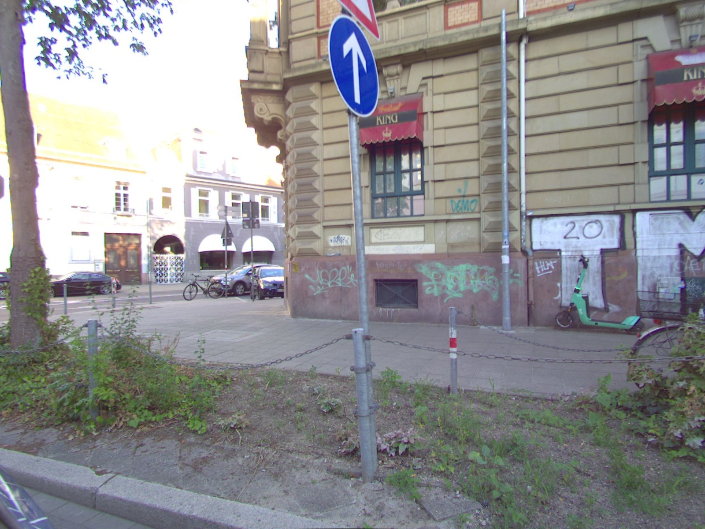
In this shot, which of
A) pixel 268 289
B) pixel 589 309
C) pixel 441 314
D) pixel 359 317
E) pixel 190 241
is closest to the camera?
pixel 589 309

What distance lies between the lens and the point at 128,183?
104 feet

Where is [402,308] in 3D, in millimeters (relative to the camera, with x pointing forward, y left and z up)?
(8604, -969, -835)

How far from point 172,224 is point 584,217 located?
31952 millimetres

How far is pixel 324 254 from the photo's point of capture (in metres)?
9.26

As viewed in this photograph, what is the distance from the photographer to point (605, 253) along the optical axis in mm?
7171

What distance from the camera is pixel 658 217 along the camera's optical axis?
22.8 ft

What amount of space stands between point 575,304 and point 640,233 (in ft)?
4.99

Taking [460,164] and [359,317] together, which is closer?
[460,164]

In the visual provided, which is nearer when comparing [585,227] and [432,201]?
[585,227]

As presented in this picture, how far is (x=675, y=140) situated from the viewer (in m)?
6.98

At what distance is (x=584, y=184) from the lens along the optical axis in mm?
7387

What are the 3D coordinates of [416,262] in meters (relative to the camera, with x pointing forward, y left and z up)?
(8.32, -1.21, 0.05)

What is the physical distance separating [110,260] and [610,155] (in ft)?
105

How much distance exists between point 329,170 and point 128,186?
2765 cm

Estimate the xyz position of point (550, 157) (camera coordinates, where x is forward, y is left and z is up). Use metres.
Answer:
(7.58, -3.41, 1.79)

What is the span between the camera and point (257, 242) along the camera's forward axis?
125 feet

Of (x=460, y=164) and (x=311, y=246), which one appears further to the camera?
(x=311, y=246)

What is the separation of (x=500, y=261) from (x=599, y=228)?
1647 millimetres

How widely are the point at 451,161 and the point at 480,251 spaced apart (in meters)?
1.76

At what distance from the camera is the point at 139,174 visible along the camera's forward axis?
32204mm

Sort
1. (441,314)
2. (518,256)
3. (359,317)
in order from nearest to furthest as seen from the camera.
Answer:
(518,256), (441,314), (359,317)

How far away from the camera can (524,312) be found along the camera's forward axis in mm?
7590
